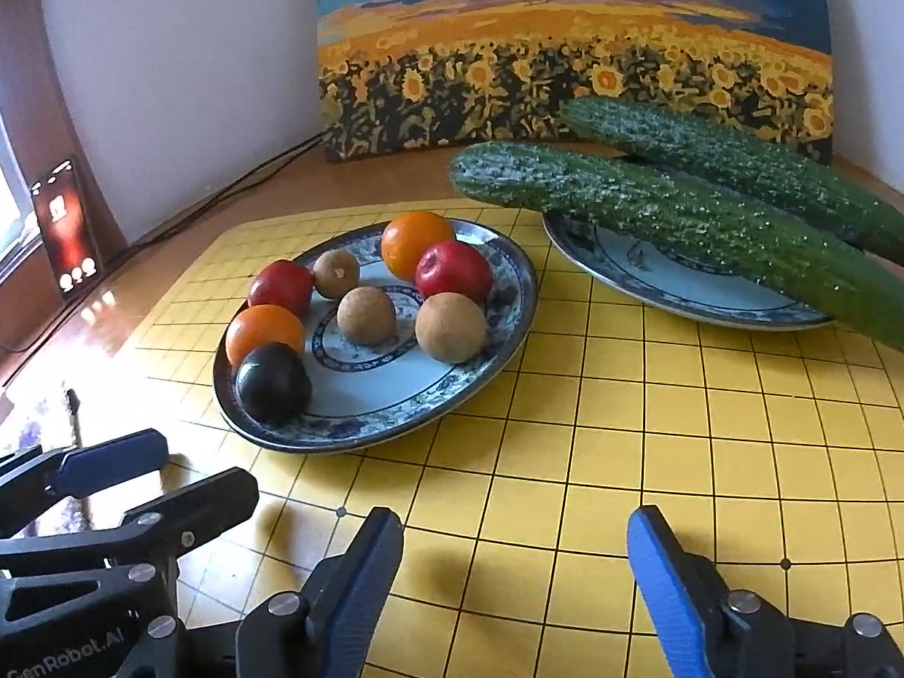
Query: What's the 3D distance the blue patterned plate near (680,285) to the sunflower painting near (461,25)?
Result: roughly 32.2 centimetres
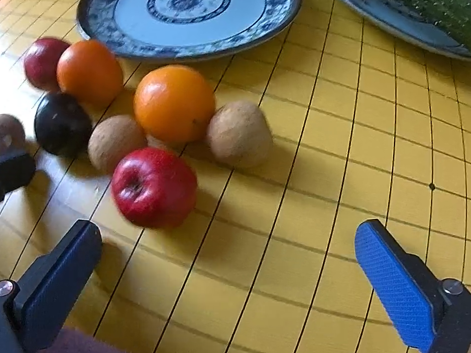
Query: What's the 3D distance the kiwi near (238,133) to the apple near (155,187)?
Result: roughly 3.6 centimetres
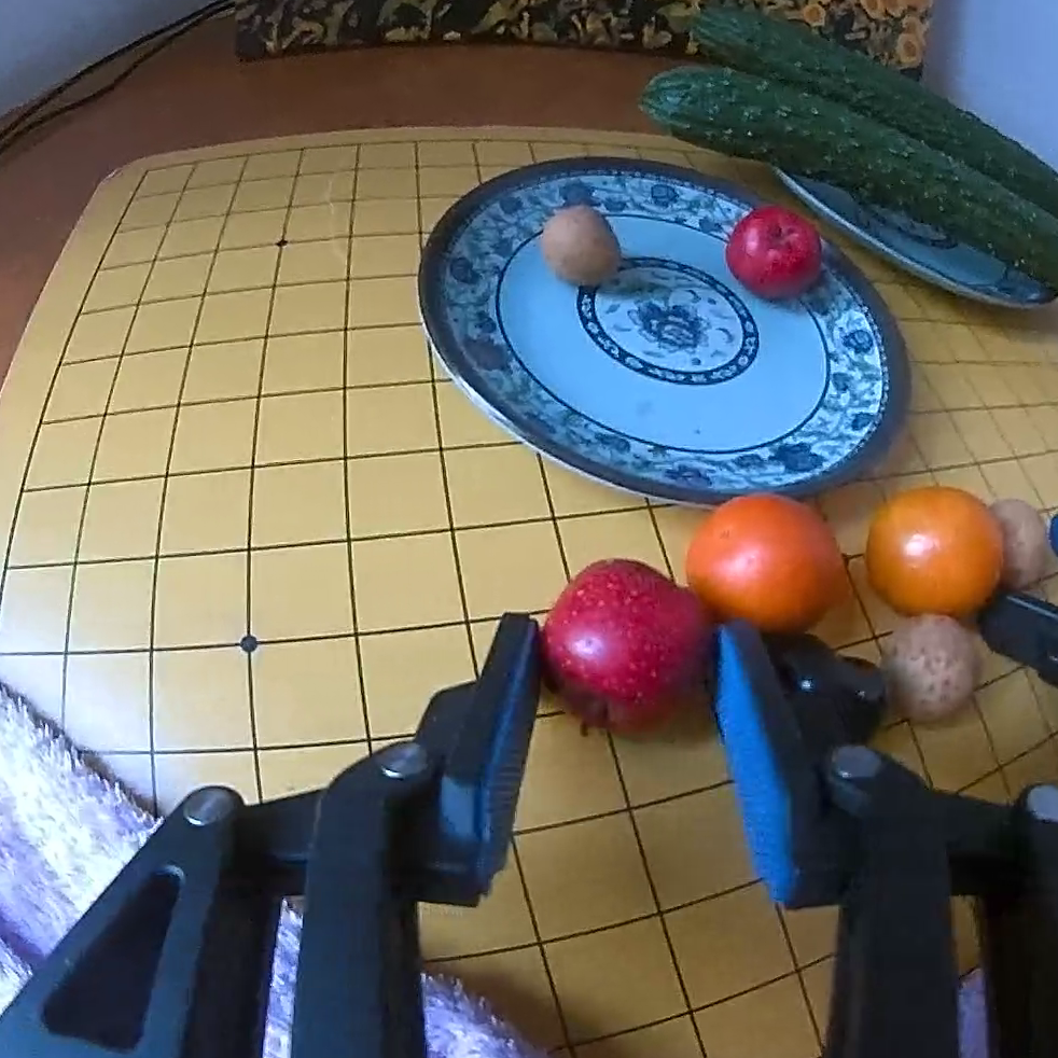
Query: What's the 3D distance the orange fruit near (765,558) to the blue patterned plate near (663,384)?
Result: roughly 7.1 centimetres
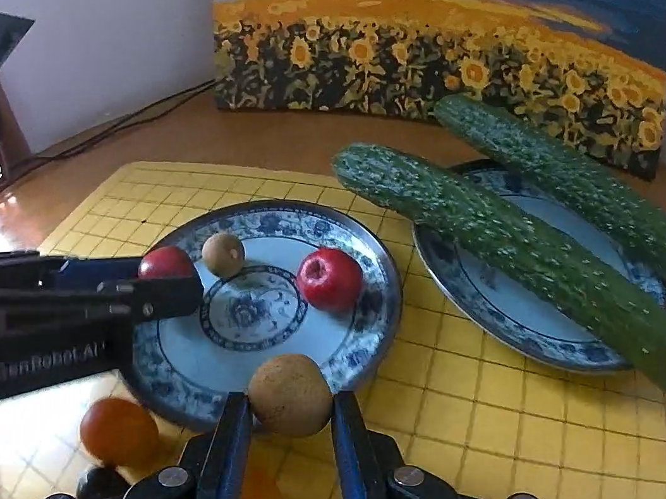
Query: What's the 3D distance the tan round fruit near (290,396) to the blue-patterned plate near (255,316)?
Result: roughly 9.1 centimetres
